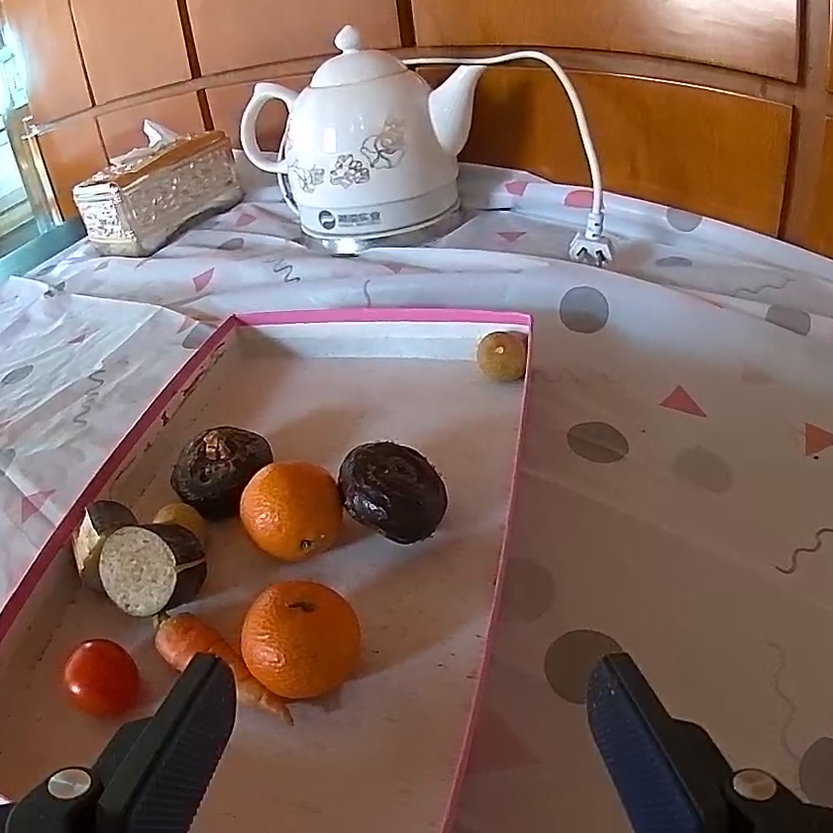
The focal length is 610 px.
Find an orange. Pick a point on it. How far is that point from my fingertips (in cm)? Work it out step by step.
Where the fingertips would meet: at (414, 663), depth: about 12.9 cm
Orange: at (299, 628), depth: about 18.2 cm
Forward = object depth - fingertip depth = 18.2 - 12.9 = 5.3 cm
Right of the fingertips: about -3.5 cm
Down from the fingertips: about 0.4 cm
Straight-line distance = sqrt(forward^2 + right^2 + down^2) = sqrt(5.3^2 + (-3.5)^2 + 0.4^2) = 6.4 cm
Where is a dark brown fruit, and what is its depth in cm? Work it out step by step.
Location: (392, 489)
Edges: (342, 462), (442, 516)
Span in pixels = sqrt((442 - 342)^2 + (516 - 462)^2) = 114 px
Real span: about 4.4 cm
Depth = focal length * real span / span in pixels = 610 * 4.4 / 114 = 23.5 cm
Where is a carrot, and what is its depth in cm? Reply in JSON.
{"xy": [183, 637], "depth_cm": 19.9}
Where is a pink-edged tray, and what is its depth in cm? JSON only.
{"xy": [321, 825], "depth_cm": 16.8}
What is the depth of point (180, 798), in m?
0.08
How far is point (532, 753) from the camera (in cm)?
18.2
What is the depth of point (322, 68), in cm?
42.0
